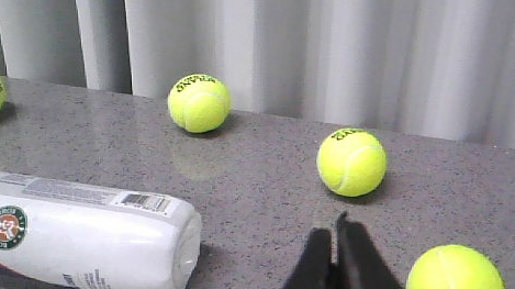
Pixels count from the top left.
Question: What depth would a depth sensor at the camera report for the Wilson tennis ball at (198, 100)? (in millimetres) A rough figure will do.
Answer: 589 mm

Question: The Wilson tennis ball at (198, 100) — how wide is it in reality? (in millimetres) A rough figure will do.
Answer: 67 mm

